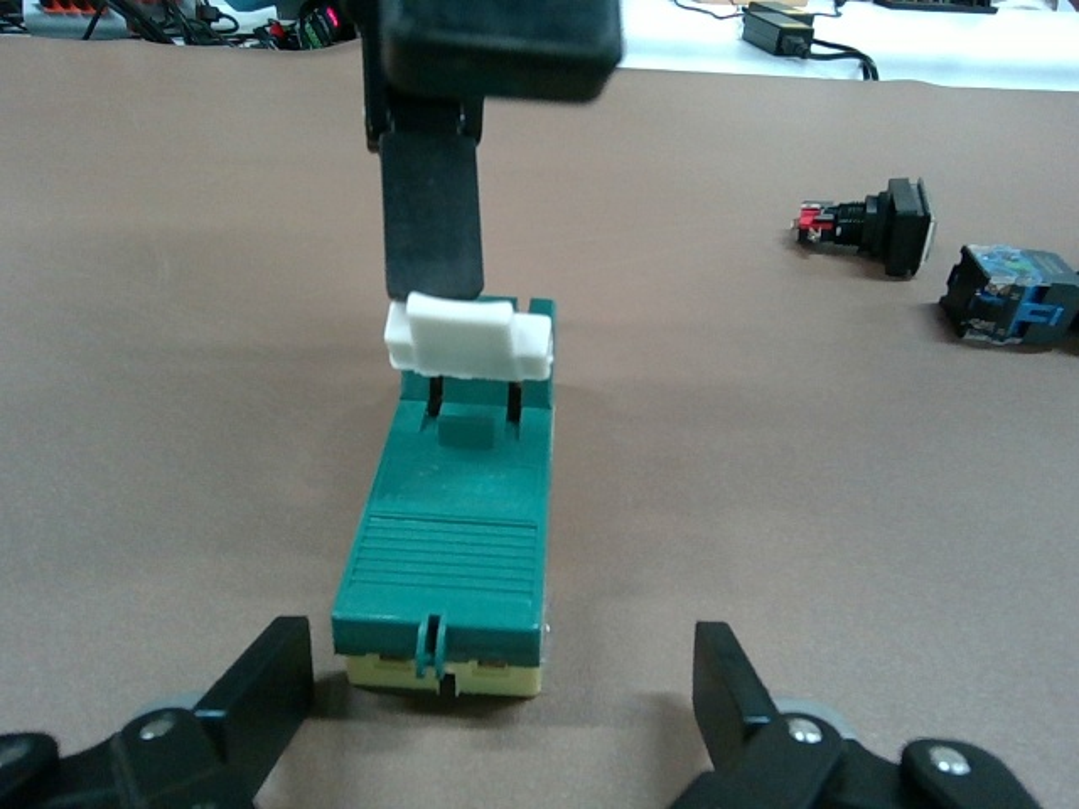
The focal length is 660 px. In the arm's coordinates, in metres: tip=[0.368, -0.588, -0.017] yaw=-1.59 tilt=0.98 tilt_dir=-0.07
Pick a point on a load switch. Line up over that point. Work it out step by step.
Load switch: pixel (447, 525)
Where the gripper would land: (503, 658)
Offset right in the picture ~ -0.013 m
Offset up in the picture ~ 0.012 m
Picture right, in the arm's axes = (cos(yaw), sin(yaw)) = (cos(-1.59), sin(-1.59)) = (-0.019, -1.000)
Picture up, in the arm's axes = (-sin(yaw), cos(yaw)) = (1.000, -0.019)
Move = offset right * picture right + offset up * picture up = -0.013 * (-0.019, -1.000) + 0.012 * (1.000, -0.019) = (0.012, 0.013) m
Target = tip + move = (0.368, -0.588) + (0.012, 0.013) = (0.380, -0.575) m
Length of the move = sqrt(0.012**2 + 0.013**2) = 0.018 m
Already lined up (within 0.02 m)? 0.018 < 0.02, so yes
